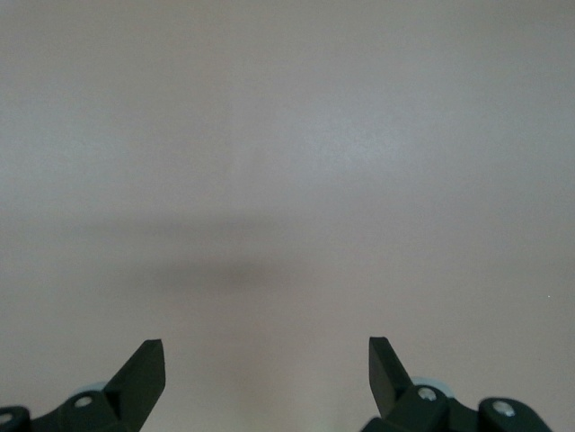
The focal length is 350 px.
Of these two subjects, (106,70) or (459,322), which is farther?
(459,322)

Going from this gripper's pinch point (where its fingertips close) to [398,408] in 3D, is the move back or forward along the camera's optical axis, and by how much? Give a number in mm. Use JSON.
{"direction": "back", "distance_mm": 61}

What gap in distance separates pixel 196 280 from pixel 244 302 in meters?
0.097

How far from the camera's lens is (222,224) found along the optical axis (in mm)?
617

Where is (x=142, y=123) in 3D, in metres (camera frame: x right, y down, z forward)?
(-0.254, -0.161, 0.596)

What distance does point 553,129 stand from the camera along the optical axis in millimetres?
580

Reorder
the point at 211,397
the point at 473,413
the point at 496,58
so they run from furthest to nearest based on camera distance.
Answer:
the point at 211,397
the point at 496,58
the point at 473,413

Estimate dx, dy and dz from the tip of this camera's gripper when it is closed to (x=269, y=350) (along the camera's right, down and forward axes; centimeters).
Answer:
(-2.8, 18.8, 48.2)

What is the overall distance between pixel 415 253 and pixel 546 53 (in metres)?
0.389

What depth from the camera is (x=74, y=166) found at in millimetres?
608

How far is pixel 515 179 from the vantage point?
59.4 centimetres

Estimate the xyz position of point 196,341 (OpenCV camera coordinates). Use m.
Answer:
(-0.174, 0.231, 0.646)

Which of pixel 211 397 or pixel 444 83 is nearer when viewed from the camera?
pixel 444 83

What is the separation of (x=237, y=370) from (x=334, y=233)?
31.6cm

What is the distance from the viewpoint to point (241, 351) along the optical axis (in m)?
0.647

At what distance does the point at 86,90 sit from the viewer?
590mm

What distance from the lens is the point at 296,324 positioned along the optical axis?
639 millimetres

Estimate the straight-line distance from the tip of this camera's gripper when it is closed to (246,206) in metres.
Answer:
0.460

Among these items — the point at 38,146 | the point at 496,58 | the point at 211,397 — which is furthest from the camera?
the point at 211,397

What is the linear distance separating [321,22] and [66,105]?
457 millimetres

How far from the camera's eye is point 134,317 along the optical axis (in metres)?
0.642

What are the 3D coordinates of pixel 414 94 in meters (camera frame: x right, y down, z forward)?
(0.209, -0.206, 0.579)

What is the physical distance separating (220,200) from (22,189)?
35.7cm

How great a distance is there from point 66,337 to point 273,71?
0.617 meters

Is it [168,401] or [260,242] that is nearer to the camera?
[260,242]

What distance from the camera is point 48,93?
1.942 ft

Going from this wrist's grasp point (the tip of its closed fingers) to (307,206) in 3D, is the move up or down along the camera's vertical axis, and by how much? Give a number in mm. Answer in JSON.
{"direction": "up", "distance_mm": 79}
